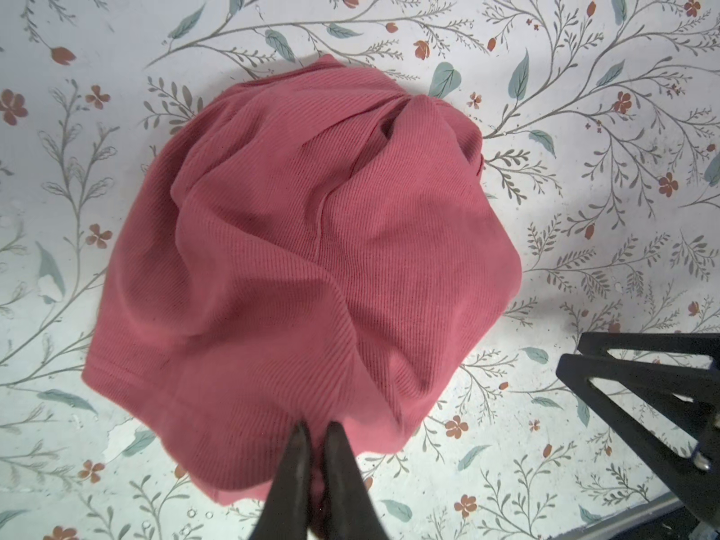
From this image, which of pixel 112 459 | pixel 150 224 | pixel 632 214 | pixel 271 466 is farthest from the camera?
pixel 632 214

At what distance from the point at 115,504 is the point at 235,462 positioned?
169 millimetres

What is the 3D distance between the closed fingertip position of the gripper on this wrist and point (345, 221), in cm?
10.2

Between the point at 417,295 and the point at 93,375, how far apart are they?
0.188 metres

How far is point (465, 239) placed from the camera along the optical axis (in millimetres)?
178

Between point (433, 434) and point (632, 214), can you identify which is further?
point (632, 214)

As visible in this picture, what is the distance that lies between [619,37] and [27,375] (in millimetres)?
460

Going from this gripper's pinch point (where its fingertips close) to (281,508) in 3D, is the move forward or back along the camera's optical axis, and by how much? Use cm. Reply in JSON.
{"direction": "back", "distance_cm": 3.4}

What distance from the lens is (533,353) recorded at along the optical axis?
25.8 centimetres

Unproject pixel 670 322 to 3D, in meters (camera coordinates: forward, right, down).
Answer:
(0.294, 0.258, 0.041)

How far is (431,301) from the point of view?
0.535 feet

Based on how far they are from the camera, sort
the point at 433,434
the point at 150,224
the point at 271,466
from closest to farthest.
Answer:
1. the point at 271,466
2. the point at 150,224
3. the point at 433,434

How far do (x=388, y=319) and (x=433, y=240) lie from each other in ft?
0.154

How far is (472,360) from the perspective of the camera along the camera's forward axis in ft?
0.798

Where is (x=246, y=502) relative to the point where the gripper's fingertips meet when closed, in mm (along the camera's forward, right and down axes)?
(110, -66, 102)

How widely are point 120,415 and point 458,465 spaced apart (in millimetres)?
246

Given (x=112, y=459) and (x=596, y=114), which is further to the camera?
(x=596, y=114)

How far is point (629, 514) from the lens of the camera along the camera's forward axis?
30.2 centimetres

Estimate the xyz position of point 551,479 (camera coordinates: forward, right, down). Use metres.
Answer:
(0.275, 0.156, 0.162)

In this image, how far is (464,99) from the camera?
0.221 m

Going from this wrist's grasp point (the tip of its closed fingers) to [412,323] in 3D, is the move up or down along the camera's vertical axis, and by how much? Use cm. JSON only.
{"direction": "up", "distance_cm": 2.4}

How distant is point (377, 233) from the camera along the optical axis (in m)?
0.167

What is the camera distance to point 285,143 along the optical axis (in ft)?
0.518

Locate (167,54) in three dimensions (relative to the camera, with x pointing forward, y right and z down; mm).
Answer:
(165, -114, -120)

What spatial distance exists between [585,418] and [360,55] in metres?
0.319

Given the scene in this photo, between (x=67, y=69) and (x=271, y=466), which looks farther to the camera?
(x=67, y=69)

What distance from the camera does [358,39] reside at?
0.196m
